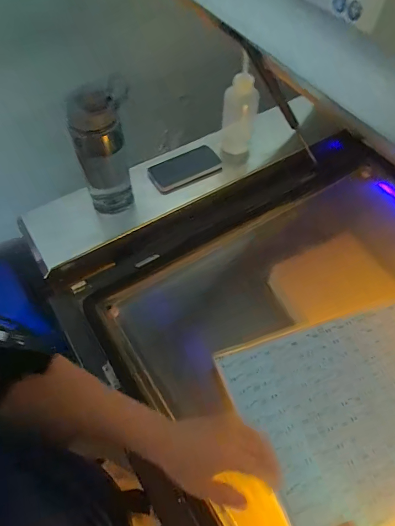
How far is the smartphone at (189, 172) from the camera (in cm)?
82.1
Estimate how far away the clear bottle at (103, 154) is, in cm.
67.8
